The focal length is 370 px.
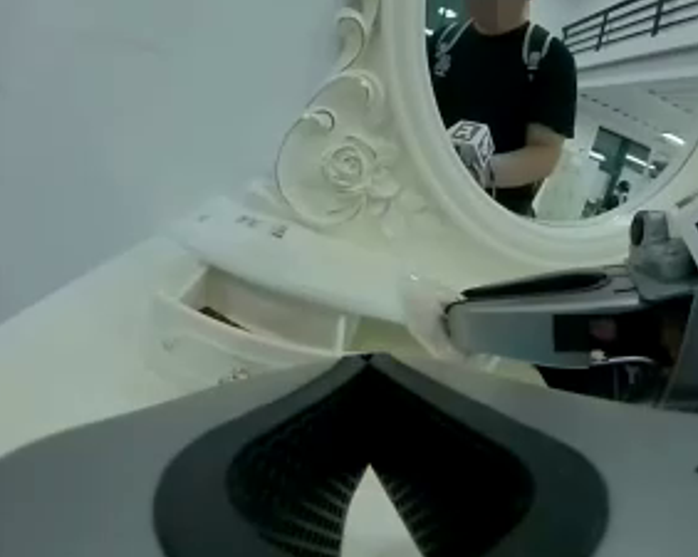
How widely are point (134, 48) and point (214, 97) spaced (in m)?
0.14

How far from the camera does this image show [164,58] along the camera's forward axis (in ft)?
1.32

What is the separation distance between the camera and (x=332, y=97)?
1.270 feet

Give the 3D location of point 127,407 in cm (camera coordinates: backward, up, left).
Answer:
(-26.7, -10.4, 16.6)

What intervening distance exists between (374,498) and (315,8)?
49.2 centimetres

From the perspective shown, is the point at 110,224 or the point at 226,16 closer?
the point at 226,16

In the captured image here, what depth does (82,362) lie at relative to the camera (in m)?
0.28

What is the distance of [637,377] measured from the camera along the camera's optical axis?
0.16 m

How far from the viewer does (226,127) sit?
1.425 feet

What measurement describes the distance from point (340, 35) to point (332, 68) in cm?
3.9

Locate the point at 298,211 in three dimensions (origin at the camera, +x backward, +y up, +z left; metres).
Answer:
(-0.442, 0.079, 0.061)

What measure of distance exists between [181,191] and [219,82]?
0.16 m

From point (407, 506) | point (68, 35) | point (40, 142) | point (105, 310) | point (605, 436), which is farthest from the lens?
point (40, 142)

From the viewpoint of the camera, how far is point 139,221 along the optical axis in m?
0.50

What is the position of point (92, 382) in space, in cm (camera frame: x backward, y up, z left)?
(-27.2, -9.1, 20.1)

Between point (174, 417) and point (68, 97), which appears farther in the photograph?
point (68, 97)

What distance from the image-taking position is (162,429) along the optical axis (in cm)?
7.6

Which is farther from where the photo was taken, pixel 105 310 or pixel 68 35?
pixel 68 35

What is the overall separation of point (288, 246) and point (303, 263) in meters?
0.03

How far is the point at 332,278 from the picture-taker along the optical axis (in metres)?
0.37

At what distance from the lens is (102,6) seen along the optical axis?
376mm

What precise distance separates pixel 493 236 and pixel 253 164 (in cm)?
31.3

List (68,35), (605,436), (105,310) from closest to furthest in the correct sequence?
(605,436) → (105,310) → (68,35)
